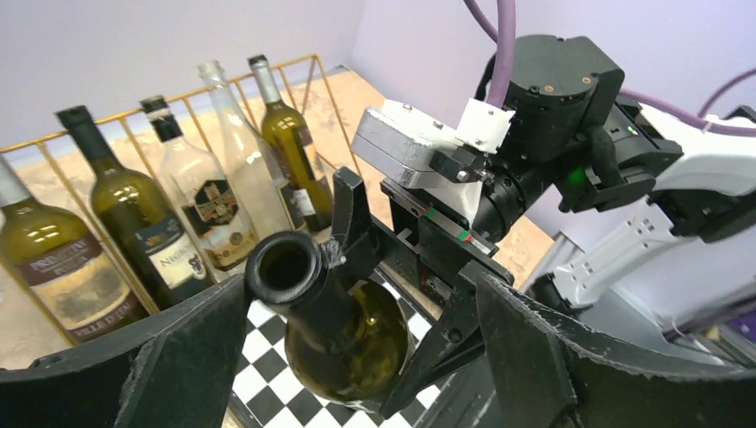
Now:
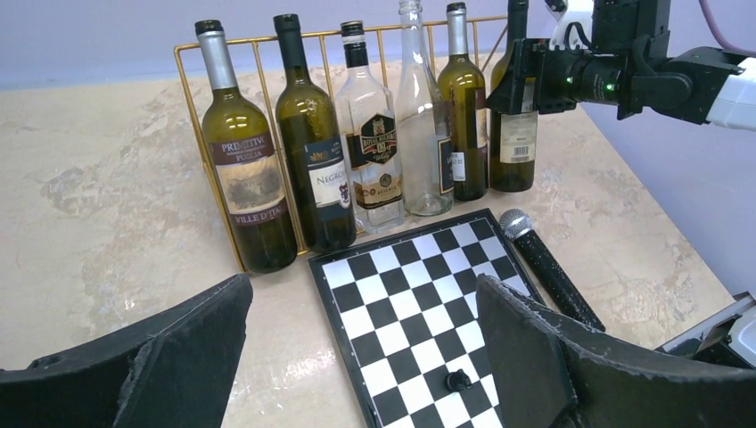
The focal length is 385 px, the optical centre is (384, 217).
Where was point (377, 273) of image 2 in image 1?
[255, 328]
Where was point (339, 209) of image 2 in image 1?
[195, 282]
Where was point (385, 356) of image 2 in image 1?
[284, 405]
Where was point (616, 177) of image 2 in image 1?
hidden
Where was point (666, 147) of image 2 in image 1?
hidden
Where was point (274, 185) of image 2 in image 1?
[113, 284]
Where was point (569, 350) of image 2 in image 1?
on the gripper
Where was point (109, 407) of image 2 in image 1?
on the gripper
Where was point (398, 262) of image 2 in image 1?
hidden
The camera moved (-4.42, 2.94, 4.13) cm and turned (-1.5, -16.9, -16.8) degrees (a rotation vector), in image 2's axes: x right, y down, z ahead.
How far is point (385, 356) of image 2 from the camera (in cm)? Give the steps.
Match in image 1: (284, 405)
Lens distortion: small
Without the rotation = (284, 405) rotated by (1.5, 16.9, 16.8) degrees = (353, 365)
Shift in x = 353 - 385 = -32 px
Pixels from centre = 353 - 384 = -31 px
Depth = (focal length * move right - pixels from centre * move ahead) / shift = (385 * (-4.42) - (-31) * 4.13) / (-32) = (-1701.7 - (-128.03)) / (-32) = -1573.67 / (-32) = 49.2 cm
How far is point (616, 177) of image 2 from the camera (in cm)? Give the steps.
Match in image 1: hidden, so can't triangulate
Depth: about 80.0 cm
